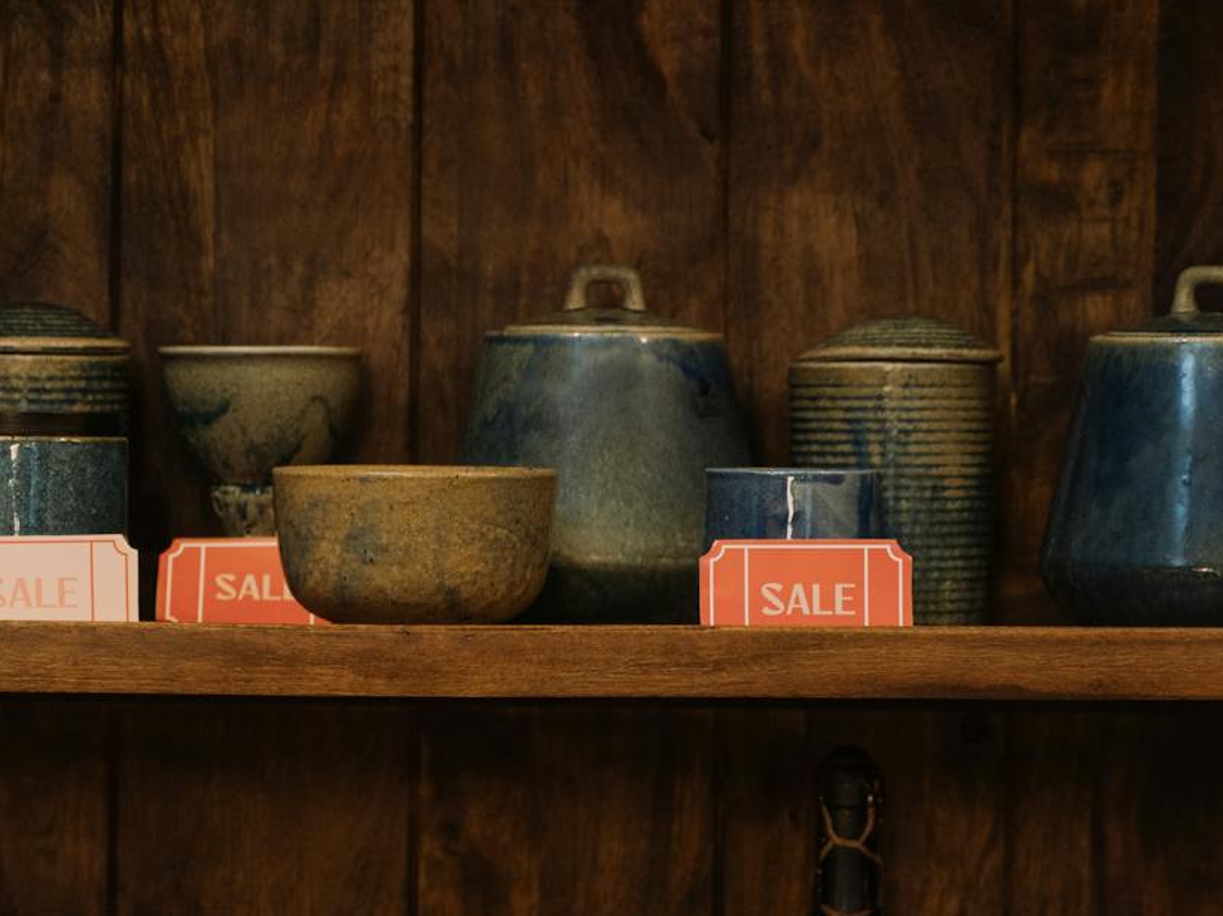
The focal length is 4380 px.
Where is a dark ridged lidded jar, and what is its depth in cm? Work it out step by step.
Pixel: (912, 443)
Edge pixels: (865, 321), (979, 620)
Apparent size = √((979 - 865)² + (620 - 321)²) = 320 px
Physical size ≈ 13.4 cm
Distance from the camera = focal length × physical size / apparent size = 4380 × 13.4 / 320 = 183.4 cm
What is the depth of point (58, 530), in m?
1.796
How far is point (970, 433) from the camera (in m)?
1.835
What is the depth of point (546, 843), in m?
1.948
